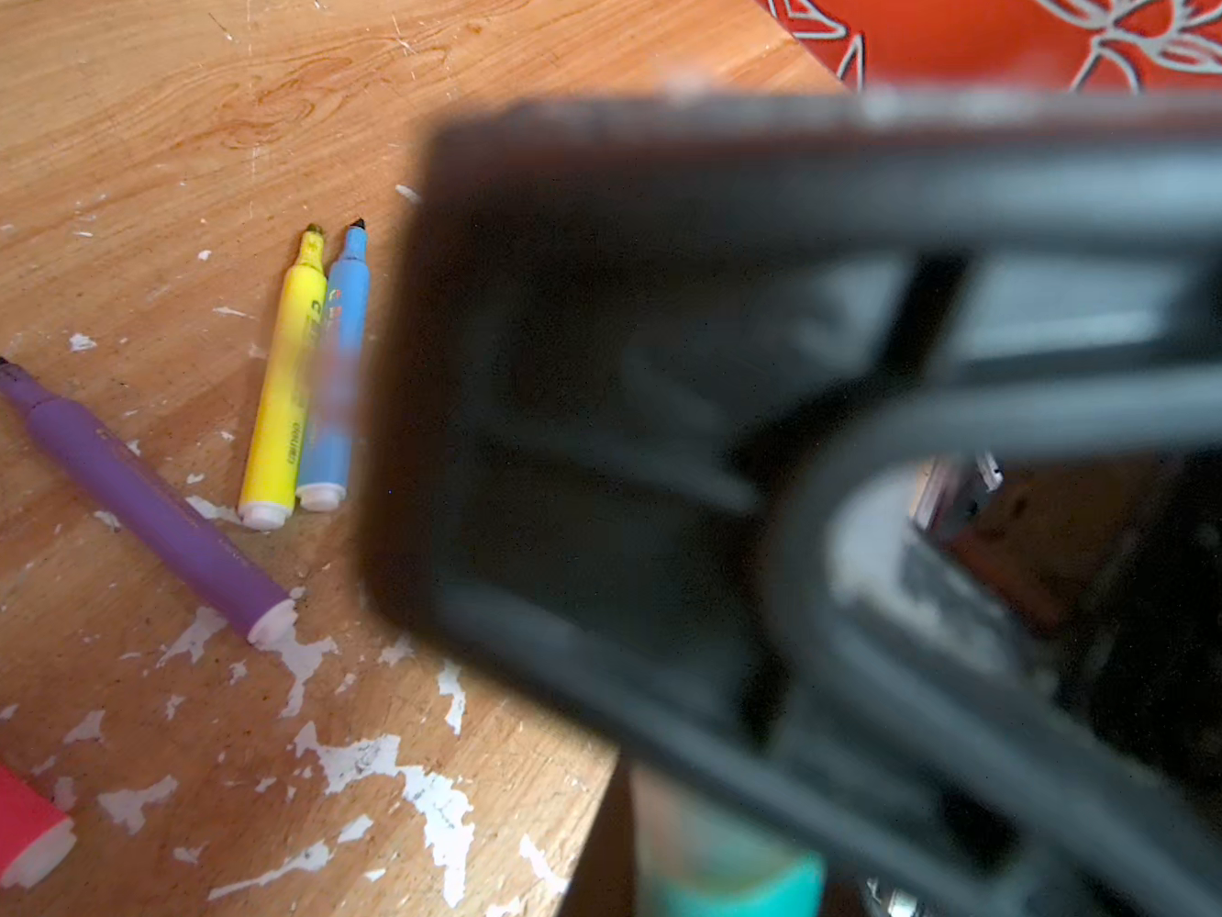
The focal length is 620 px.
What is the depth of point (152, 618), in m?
0.193
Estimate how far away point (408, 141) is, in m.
0.312
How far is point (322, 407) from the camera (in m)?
0.228
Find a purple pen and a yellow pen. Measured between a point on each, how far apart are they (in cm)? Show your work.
Purple pen: pixel (72, 437), depth: about 19.3 cm
Yellow pen: pixel (274, 452), depth: about 21.5 cm
Difference in the image plane: about 4.8 cm
Depth difference = 21.5 - 19.3 = 2.2 cm
Straight-line distance = sqrt(difference in the image plane^2 + depth difference^2) = sqrt(4.8^2 + 2.2^2) = 5.3 cm
